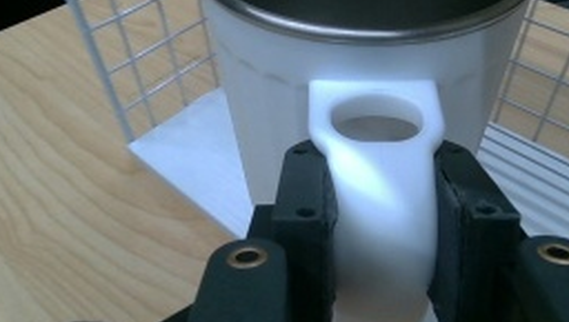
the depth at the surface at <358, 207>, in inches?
3.0 in.
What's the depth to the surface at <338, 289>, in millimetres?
83 mm.
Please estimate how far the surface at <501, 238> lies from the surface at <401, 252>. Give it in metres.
0.016 m.
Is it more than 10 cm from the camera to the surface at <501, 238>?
No.
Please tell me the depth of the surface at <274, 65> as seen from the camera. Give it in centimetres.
8.8 cm.
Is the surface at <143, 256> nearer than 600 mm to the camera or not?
Yes.
